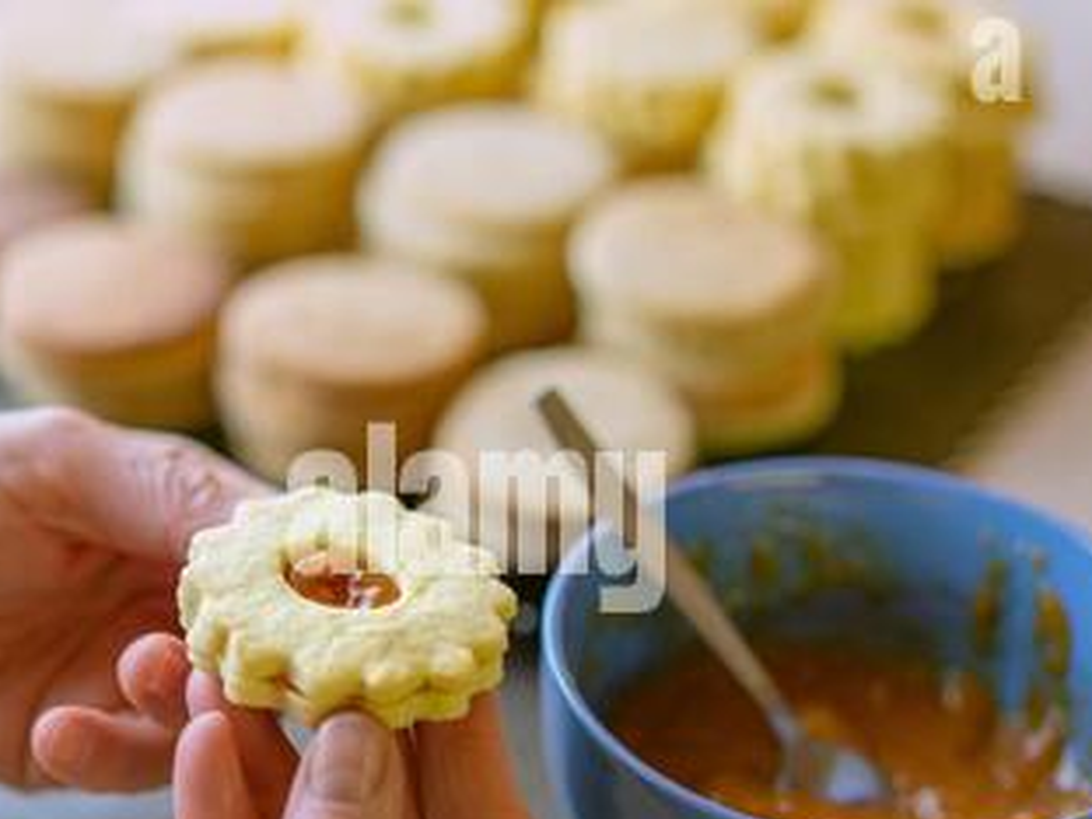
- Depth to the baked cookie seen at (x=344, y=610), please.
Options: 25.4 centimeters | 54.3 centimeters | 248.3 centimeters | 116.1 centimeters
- 54.3 centimeters
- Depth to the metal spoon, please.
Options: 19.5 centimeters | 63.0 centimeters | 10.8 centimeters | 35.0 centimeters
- 63.0 centimeters
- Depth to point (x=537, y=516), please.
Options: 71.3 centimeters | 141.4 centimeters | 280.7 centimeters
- 71.3 centimeters
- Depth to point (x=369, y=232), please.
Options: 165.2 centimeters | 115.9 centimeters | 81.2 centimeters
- 81.2 centimeters
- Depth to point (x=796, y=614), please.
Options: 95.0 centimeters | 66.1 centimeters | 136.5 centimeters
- 66.1 centimeters
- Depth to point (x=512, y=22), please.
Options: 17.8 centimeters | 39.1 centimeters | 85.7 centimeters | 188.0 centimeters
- 85.7 centimeters
